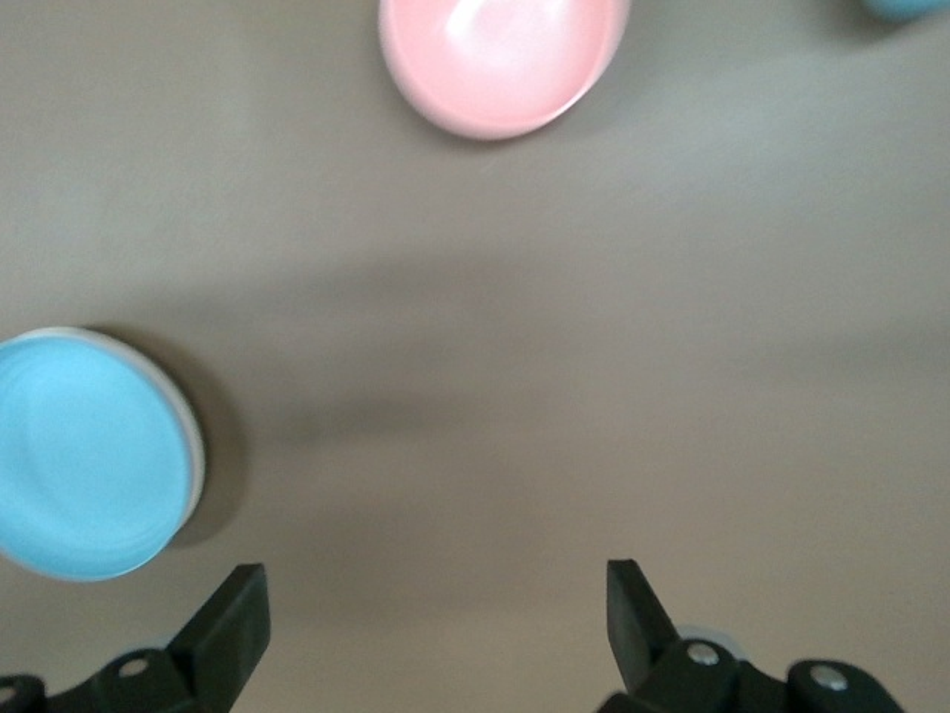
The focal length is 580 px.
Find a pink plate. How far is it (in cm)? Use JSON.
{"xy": [486, 67], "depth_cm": 37.2}
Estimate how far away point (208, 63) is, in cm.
39.8
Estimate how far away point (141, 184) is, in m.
0.427
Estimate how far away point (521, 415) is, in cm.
44.3
